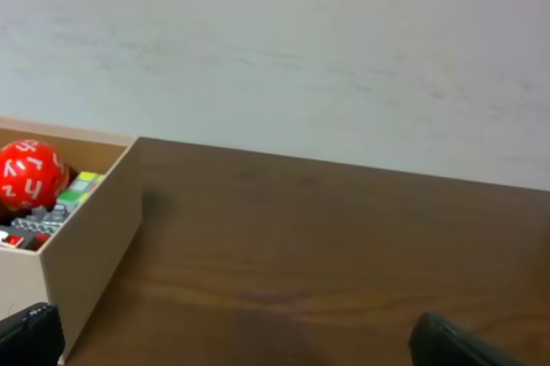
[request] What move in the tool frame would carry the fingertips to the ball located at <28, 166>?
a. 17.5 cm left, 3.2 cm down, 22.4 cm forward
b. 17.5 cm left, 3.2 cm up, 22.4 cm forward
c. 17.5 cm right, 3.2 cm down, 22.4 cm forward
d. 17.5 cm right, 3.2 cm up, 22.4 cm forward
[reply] a.
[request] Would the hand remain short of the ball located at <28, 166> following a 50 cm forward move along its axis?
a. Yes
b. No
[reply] b.
